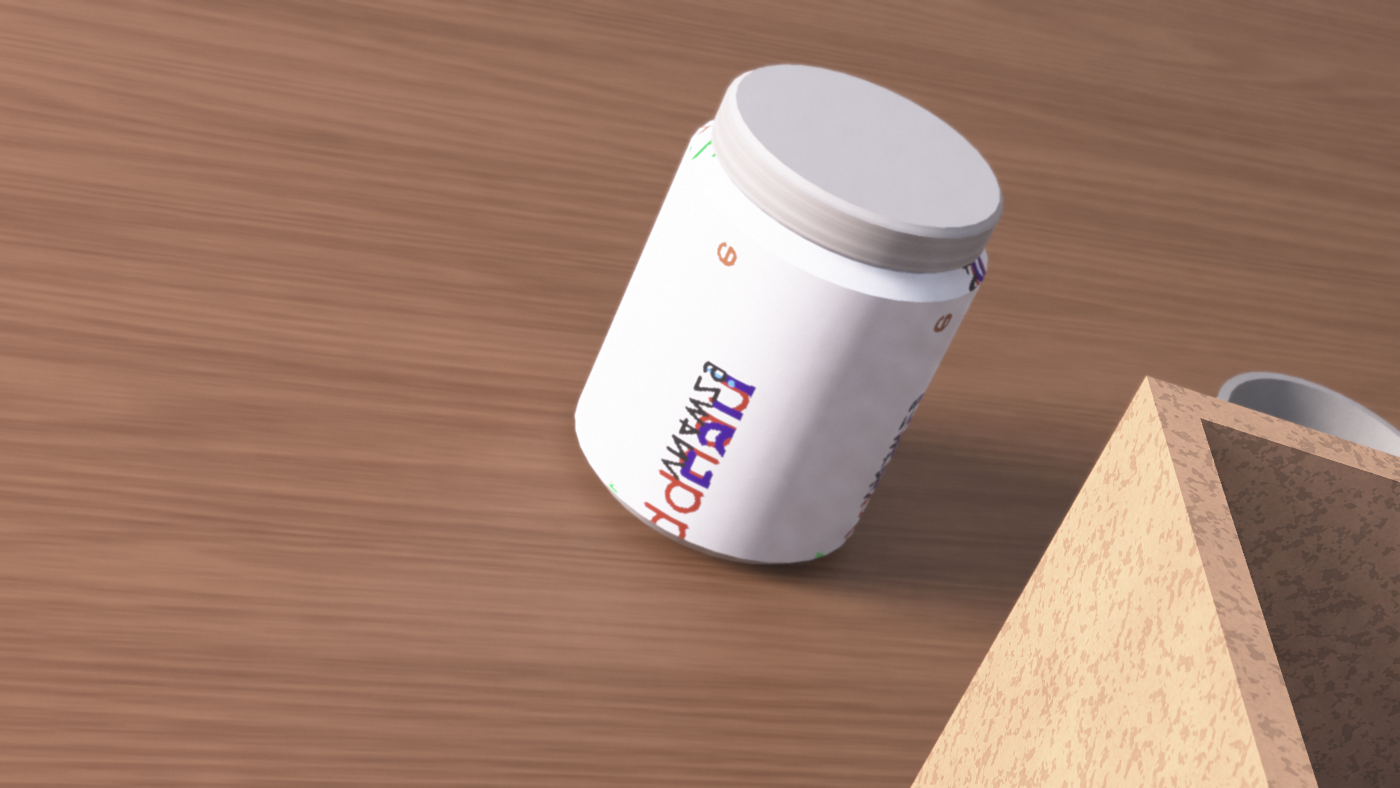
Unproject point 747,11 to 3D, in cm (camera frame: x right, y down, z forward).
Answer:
(1.9, -15.2, 102.5)

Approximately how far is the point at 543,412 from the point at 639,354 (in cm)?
5.4

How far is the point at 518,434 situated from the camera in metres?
0.728

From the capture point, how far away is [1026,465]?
32.25 inches

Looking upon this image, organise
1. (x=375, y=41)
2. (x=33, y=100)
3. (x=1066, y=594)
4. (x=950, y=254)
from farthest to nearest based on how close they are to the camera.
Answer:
(x=375, y=41) > (x=33, y=100) > (x=950, y=254) > (x=1066, y=594)

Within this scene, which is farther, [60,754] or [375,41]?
[375,41]

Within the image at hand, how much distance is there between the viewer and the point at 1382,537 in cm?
41.7

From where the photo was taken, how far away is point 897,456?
79.5 cm

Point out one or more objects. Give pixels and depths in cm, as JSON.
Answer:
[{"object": "jar", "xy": [787, 314], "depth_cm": 66.7}]

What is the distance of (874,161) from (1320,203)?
45.9 centimetres

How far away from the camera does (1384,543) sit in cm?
41.7

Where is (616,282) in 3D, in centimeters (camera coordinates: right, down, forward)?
(-2.6, -3.5, 81.6)

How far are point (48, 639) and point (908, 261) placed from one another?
0.234 metres

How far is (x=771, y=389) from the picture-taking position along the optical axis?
0.678 meters

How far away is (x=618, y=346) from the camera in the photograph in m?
0.710

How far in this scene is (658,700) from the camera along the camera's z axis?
65.6 centimetres

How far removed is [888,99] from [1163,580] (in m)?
0.353

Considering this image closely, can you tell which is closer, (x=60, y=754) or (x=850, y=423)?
(x=60, y=754)
